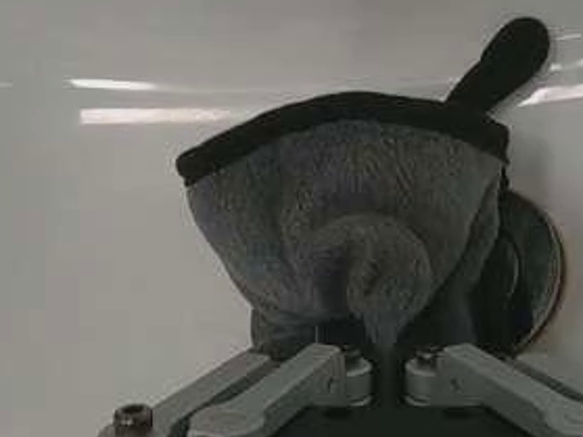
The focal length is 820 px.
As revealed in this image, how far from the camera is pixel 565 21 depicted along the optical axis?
0.233 m

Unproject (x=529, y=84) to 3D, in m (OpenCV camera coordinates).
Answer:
(0.073, -0.041, 0.244)

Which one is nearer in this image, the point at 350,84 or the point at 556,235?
the point at 556,235

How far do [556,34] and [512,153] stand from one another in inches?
1.50

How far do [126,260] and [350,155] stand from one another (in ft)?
0.435

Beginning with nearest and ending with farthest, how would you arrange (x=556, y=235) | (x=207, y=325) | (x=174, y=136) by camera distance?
(x=556, y=235), (x=207, y=325), (x=174, y=136)

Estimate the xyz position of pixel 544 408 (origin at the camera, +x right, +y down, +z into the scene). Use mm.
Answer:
(40, 30, 131)

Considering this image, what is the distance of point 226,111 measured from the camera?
0.292m

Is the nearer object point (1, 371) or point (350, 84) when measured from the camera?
point (350, 84)

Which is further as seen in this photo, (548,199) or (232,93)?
(232,93)

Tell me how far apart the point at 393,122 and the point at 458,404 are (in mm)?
68

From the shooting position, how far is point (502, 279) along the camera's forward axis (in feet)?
0.745

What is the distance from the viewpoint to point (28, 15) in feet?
0.987

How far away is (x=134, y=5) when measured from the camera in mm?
284

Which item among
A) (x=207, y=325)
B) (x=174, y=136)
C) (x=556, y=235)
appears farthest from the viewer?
(x=174, y=136)

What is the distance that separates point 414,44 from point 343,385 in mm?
138

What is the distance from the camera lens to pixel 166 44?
0.290m

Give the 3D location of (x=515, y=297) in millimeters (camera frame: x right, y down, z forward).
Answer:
(63, 22, 230)

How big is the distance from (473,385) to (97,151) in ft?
0.656

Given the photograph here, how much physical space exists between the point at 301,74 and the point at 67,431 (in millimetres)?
144

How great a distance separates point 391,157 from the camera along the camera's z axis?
18.8 centimetres

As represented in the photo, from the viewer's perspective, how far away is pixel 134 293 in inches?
11.46

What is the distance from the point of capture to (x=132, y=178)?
0.304m
